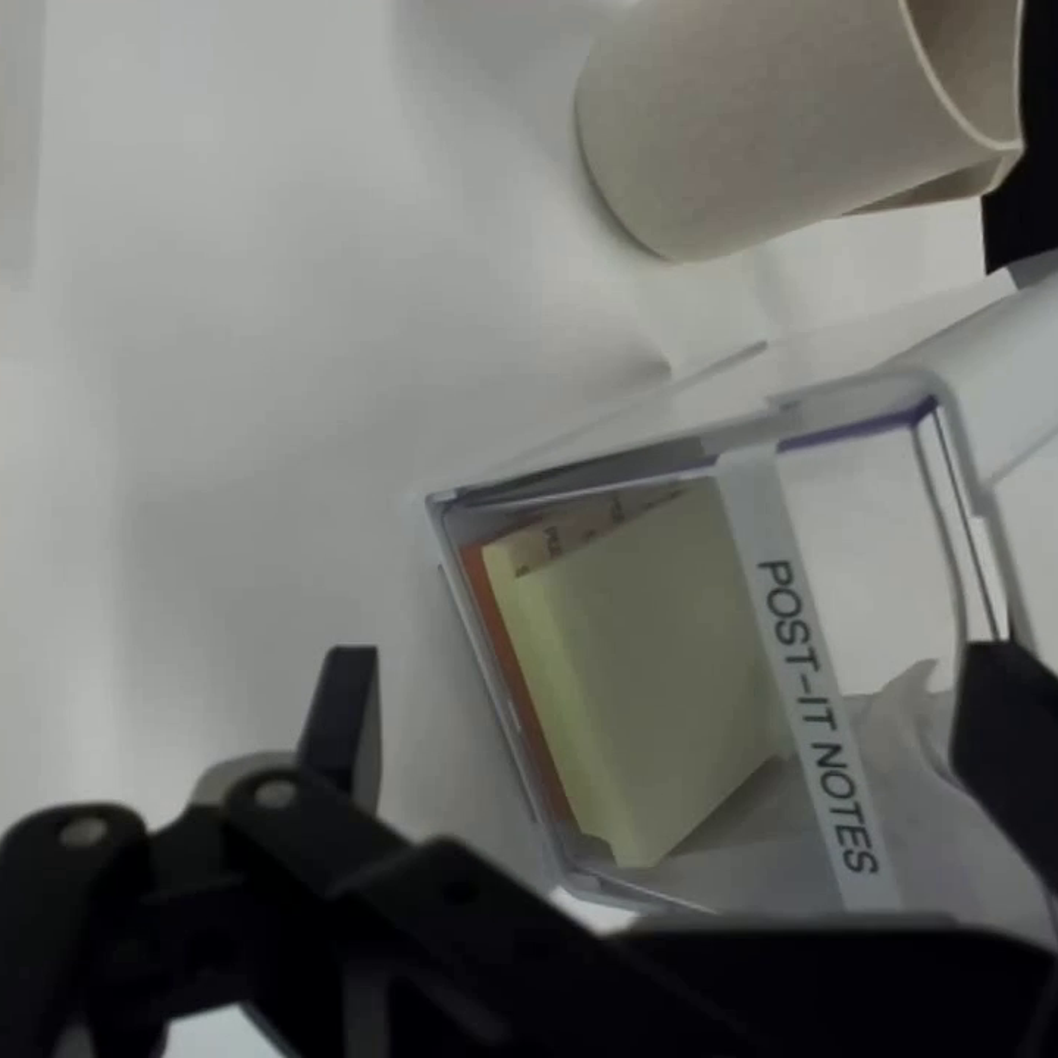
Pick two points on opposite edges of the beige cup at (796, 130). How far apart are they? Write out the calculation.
True size ≈ 11.7 cm
Edge pixels: (579, 130), (1020, 130)
Size in the image = 1020 - 579 = 441 px
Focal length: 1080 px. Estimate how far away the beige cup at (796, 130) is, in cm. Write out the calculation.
Distance from the camera = focal length × true size / size in the image = 1080 × 11.7 / 441 = 28.7 cm
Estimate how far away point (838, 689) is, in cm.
17.0
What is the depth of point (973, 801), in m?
0.167
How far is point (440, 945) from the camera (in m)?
0.085
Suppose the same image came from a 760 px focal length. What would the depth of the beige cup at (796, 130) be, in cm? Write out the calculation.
Distance from the camera = focal length × true size / size in the image = 760 × 11.7 / 441 = 20.2 cm
